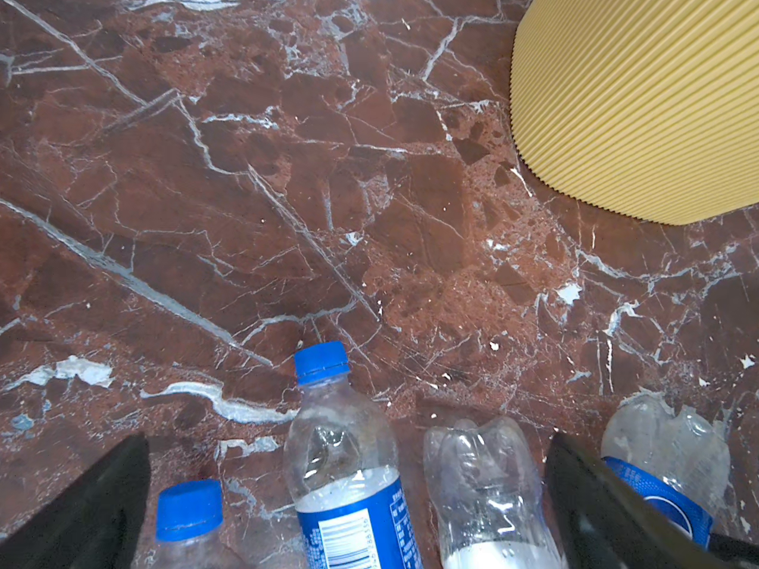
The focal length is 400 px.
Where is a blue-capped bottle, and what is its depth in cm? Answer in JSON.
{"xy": [342, 469], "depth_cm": 19.4}
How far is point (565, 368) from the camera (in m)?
0.29
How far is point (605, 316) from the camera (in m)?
0.31
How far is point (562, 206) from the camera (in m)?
0.33
